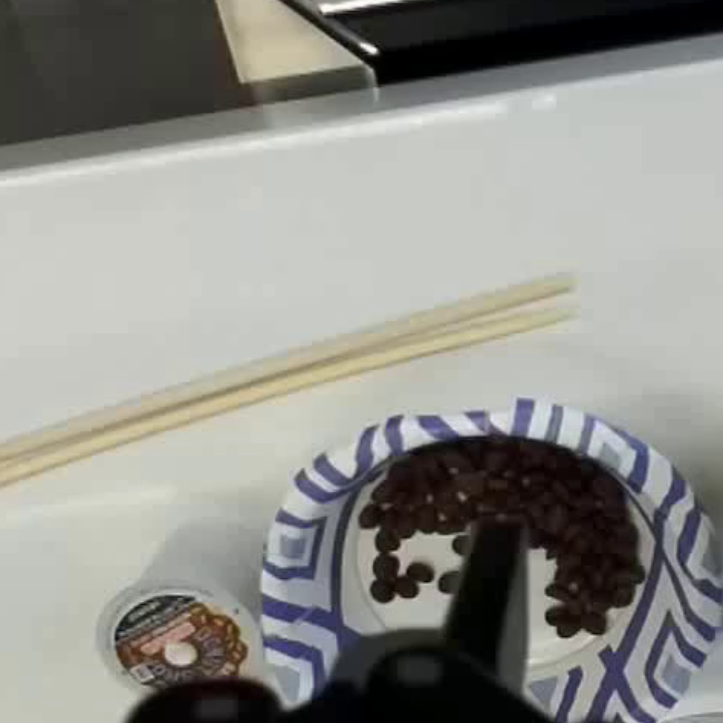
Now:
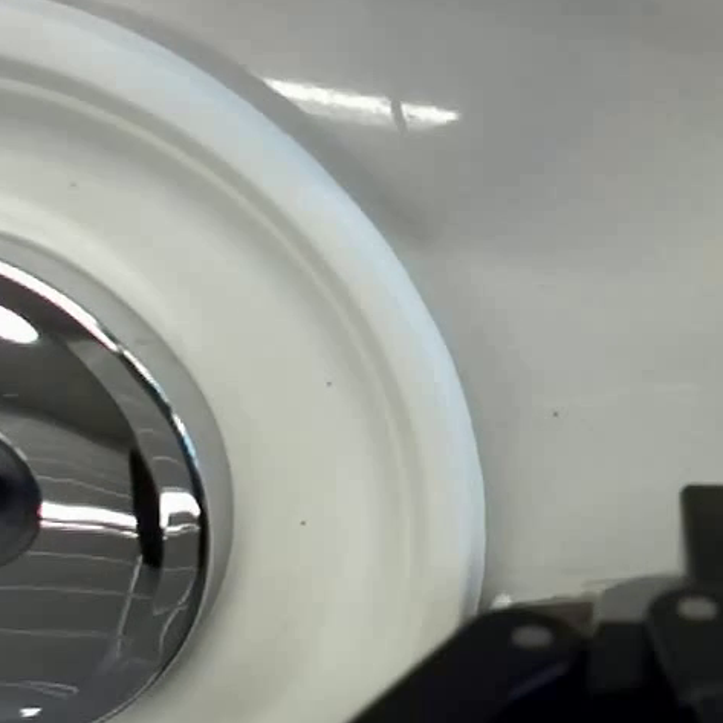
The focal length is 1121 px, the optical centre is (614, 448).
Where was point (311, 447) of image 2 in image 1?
out of view
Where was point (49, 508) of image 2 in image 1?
out of view
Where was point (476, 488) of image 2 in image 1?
out of view
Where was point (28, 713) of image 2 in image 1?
out of view
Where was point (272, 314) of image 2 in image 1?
out of view
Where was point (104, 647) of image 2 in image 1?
out of view
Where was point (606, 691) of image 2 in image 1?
on the gripper
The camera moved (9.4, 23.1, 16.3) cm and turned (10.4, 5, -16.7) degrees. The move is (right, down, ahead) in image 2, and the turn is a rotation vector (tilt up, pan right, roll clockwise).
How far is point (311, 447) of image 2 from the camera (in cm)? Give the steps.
Match in image 1: out of view, so can't triangulate
Depth ≈ 26.9 cm
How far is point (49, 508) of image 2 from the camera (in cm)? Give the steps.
Match in image 1: out of view, so can't triangulate
Depth ≈ 26.3 cm
